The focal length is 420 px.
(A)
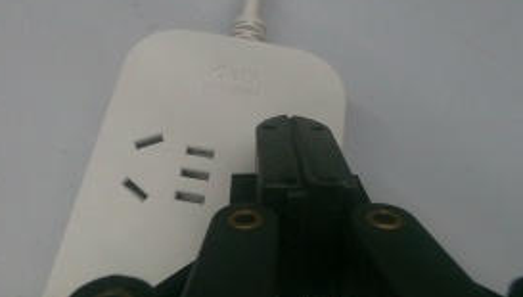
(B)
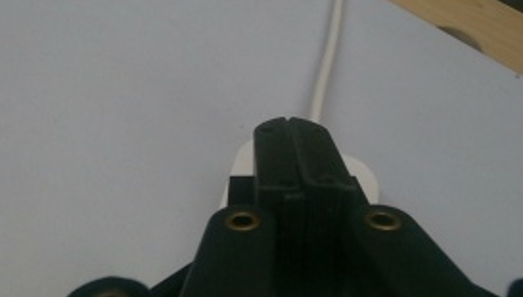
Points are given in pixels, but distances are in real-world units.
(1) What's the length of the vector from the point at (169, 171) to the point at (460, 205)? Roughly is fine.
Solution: 15 centimeters
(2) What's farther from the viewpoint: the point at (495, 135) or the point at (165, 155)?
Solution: the point at (495, 135)
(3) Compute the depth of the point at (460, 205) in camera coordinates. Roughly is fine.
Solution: 23 centimeters
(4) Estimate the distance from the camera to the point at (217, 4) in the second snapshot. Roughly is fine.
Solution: 29 centimeters
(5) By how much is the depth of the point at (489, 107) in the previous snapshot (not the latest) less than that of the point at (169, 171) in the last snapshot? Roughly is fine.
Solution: 5 centimeters
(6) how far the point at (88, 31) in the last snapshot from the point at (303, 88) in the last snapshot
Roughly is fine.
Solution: 14 centimeters
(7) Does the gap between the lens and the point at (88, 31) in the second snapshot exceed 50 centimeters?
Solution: no
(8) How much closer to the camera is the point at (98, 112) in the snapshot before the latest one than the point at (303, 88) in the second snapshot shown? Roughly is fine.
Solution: 11 centimeters
